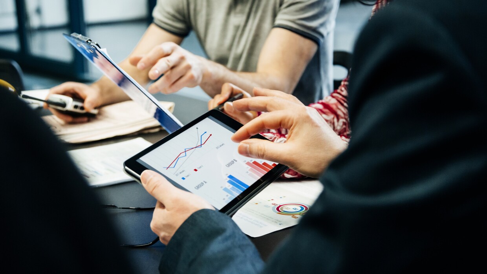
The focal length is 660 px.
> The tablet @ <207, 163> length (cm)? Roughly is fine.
In real life, the tablet @ <207, 163> is about 23 centimetres long.
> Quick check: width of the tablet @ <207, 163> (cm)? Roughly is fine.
For the tablet @ <207, 163>, the width is 13 centimetres.
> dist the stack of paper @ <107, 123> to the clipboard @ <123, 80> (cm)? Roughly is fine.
Straight-line distance, the stack of paper @ <107, 123> to the clipboard @ <123, 80>: 26 centimetres.
